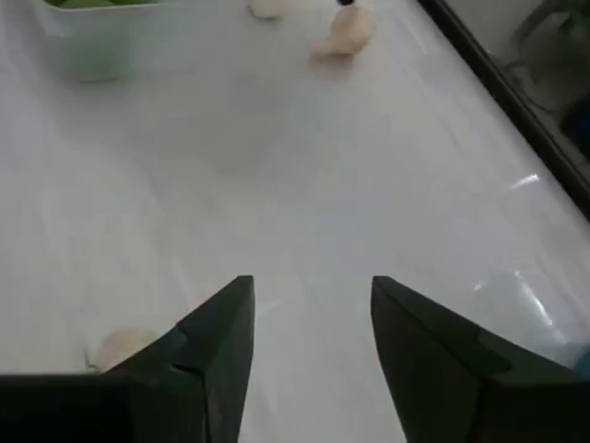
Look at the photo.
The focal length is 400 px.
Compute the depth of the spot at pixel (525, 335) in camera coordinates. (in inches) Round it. The spot at pixel (525, 335) sits about 13 inches away.
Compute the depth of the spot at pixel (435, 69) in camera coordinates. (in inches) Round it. The spot at pixel (435, 69) sits about 19 inches away.
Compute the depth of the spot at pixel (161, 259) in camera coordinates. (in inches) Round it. The spot at pixel (161, 259) sits about 10 inches away.
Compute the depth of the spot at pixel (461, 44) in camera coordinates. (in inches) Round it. The spot at pixel (461, 44) sits about 20 inches away.
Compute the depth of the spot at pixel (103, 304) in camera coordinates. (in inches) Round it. The spot at pixel (103, 304) sits about 9 inches away.
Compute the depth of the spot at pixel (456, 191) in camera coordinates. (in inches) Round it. The spot at pixel (456, 191) sits about 15 inches away.
